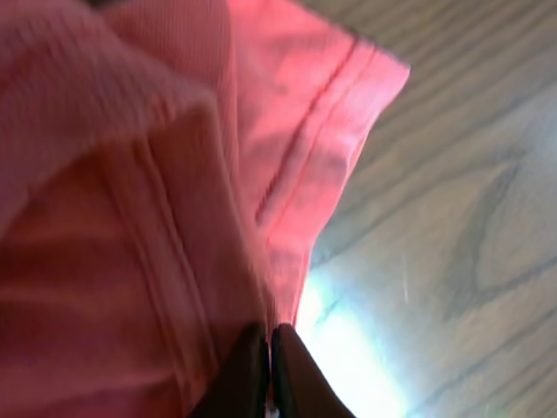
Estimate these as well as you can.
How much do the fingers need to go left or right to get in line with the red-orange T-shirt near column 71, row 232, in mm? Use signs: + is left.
48

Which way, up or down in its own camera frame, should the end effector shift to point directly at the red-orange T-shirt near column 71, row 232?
up

